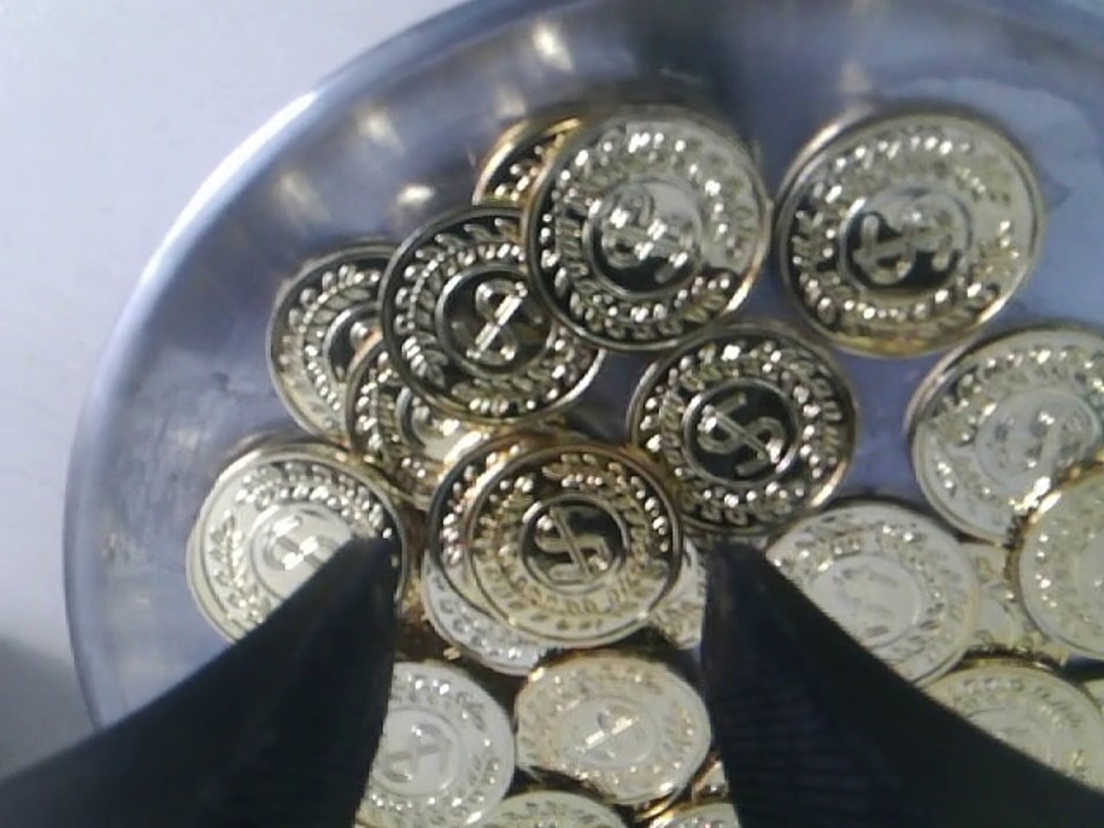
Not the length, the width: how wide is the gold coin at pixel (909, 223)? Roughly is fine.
3 centimeters

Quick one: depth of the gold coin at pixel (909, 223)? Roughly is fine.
11 centimeters

